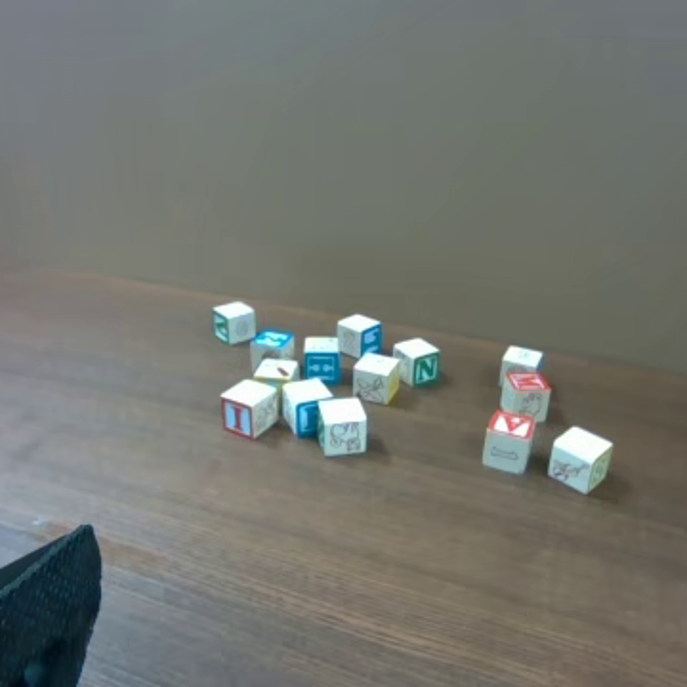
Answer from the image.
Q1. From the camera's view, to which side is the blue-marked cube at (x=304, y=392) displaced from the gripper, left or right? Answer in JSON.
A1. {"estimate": "left"}

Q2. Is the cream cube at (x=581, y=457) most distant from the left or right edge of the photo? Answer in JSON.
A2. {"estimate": "left"}

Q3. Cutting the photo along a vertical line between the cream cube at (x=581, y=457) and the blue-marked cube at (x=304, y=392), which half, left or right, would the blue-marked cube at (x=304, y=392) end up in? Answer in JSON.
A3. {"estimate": "left"}

